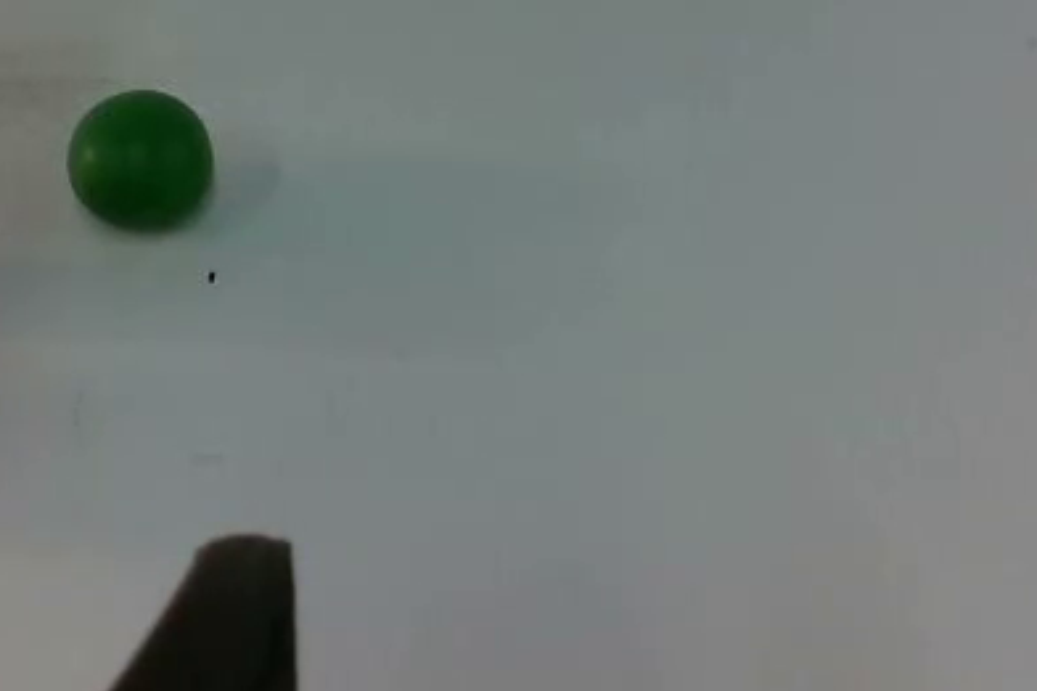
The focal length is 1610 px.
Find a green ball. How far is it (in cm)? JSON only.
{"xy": [141, 160], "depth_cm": 47.3}
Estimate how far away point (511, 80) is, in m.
0.540
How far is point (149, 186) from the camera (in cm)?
47.6
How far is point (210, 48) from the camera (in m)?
0.550
